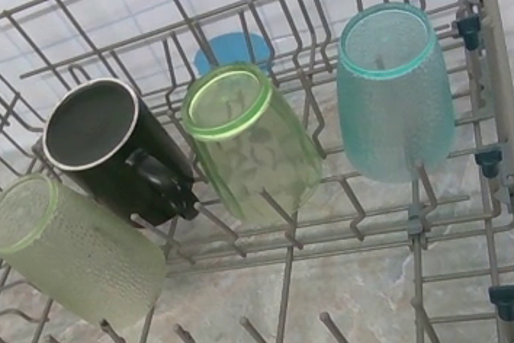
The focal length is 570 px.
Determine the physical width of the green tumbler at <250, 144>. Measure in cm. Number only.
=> 7.4
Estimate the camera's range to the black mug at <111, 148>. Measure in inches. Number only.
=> 15.6
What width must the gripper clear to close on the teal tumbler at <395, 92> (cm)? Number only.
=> 6.6
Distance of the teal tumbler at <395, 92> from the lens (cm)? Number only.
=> 31.9
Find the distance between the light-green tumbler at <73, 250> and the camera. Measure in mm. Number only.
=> 362
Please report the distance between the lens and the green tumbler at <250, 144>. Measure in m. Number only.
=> 0.366
